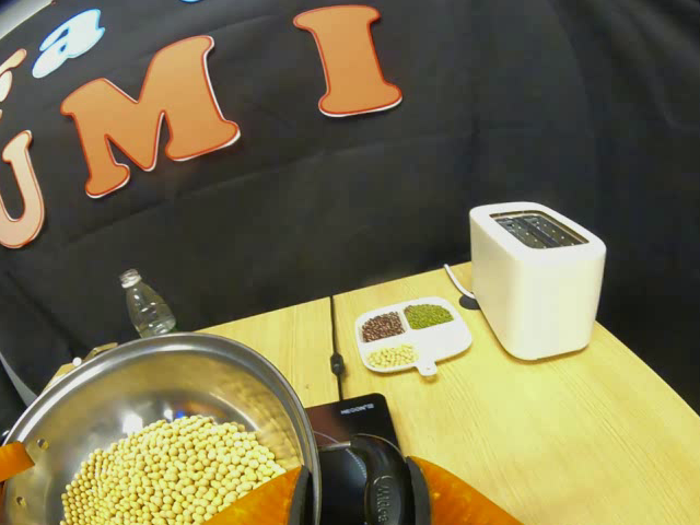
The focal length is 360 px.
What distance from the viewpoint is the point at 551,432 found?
0.919 ft

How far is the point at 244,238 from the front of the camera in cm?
72.1

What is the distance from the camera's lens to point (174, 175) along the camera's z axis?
643mm

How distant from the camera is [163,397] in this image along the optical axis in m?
0.240

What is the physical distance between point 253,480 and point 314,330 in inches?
16.89

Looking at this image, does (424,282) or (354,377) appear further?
(424,282)

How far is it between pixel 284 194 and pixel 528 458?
0.652 m

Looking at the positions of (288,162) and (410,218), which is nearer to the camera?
(288,162)

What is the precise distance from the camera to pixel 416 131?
2.206 feet

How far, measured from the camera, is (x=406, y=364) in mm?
440

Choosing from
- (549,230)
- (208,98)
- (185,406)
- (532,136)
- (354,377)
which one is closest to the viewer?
(185,406)

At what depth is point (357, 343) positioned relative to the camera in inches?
20.94

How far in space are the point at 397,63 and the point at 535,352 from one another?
0.650 m

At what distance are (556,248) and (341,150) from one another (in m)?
0.481

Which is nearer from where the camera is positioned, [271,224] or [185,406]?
[185,406]

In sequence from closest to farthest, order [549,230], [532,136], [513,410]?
[513,410] < [549,230] < [532,136]

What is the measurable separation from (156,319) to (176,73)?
561mm

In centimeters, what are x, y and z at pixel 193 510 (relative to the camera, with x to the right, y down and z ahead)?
(-10.1, 17.0, 14.8)

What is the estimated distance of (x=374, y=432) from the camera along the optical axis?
0.987 feet

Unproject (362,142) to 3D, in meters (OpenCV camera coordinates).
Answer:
(0.025, -0.278, 0.674)

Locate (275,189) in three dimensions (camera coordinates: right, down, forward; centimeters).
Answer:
(-15.0, -17.1, 69.0)

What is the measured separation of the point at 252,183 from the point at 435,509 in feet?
2.274

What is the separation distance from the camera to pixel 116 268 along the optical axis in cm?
69.3
